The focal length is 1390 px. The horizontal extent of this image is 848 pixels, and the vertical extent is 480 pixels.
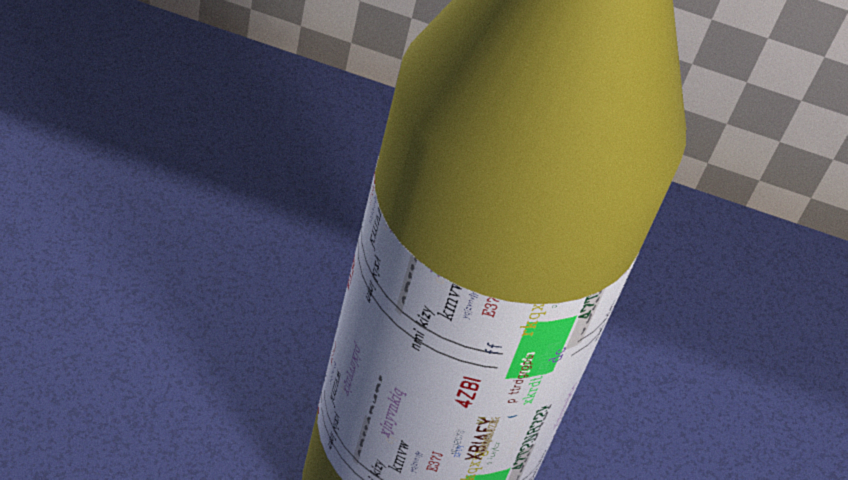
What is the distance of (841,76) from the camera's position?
0.603m

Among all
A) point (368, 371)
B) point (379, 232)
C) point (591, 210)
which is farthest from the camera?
point (368, 371)

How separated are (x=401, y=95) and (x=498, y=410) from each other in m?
0.099

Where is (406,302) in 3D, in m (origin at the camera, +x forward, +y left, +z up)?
(0.373, 0.005, -0.017)

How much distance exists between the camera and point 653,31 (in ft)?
1.055

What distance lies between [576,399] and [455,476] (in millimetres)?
127

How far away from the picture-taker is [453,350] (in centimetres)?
37.5

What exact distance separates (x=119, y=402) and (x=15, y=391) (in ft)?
0.118

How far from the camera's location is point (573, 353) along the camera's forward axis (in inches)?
15.19

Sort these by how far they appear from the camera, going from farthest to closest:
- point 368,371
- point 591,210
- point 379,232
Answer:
point 368,371 → point 379,232 → point 591,210

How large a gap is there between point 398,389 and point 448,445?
0.080 feet

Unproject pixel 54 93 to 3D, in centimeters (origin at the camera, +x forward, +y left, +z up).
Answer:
(59.0, 15.6, 6.2)

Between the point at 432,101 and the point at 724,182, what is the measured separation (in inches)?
13.85

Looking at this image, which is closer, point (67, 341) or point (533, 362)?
point (533, 362)

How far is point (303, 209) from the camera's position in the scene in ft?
1.879

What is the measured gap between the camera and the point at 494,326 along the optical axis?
1.197ft

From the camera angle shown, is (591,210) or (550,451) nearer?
(591,210)

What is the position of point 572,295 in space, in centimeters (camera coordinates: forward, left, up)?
(36.0, -3.8, -1.4)

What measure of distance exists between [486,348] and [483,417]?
0.031 m

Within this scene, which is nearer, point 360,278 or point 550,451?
point 360,278

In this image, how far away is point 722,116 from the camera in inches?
24.95

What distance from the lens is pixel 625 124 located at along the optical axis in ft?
1.074

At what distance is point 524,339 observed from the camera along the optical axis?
1.212ft
